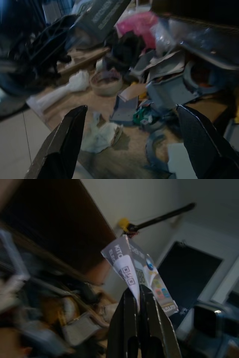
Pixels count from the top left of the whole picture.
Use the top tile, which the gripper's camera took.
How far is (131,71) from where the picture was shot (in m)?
0.338

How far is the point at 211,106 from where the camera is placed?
0.728 ft

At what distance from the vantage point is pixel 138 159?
19.5 centimetres

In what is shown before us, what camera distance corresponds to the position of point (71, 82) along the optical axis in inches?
14.63

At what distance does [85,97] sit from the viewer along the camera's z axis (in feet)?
1.155

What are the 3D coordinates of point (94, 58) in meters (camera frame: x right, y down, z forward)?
(-0.076, -0.089, 0.457)

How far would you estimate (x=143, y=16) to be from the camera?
50.2 cm

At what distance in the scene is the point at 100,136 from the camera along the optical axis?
0.790 feet

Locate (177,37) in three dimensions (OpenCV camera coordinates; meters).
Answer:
(0.105, -0.092, 0.276)

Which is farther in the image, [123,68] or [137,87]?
[123,68]

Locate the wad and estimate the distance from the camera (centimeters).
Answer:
(100, 133), 24.4 centimeters

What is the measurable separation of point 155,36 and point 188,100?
16.3cm

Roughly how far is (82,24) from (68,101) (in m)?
0.261

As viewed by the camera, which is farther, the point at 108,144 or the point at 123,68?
the point at 123,68

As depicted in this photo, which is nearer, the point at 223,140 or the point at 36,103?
the point at 223,140

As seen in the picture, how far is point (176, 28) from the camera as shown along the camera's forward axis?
27.4 centimetres

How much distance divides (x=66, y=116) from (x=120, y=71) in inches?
11.37

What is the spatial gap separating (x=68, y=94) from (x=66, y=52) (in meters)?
0.235
